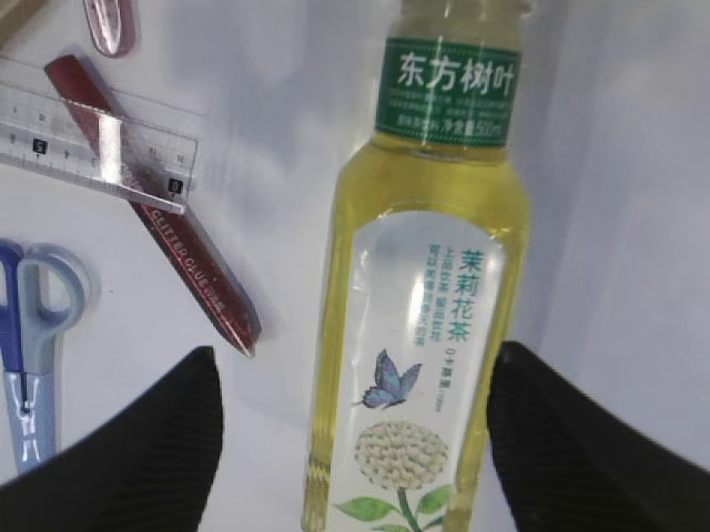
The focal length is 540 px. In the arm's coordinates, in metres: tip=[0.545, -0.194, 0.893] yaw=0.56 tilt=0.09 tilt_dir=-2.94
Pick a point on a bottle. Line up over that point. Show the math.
Bottle: pixel (427, 288)
Going straight down, the gripper lands at: (361, 282)
Offset right in the image ~ 0.020 m
Offset up in the image ~ -0.001 m
Image right, in the arm's axes = (cos(yaw), sin(yaw)) = (cos(0.56), sin(0.56)) = (0.847, 0.531)
Image up, in the arm's axes = (-sin(yaw), cos(yaw)) = (-0.531, 0.847)
Move = offset right * image right + offset up * image up = 0.020 * (0.847, 0.531) + (-0.001) * (-0.531, 0.847) = (0.017, 0.010) m
New position = tip + move = (0.545, -0.194) + (0.017, 0.010) = (0.562, -0.184) m
Length of the move = sqrt(0.017**2 + 0.010**2) = 0.01972 m
Already lined up (within 0.02 m)? 0.01972 < 0.02, so yes
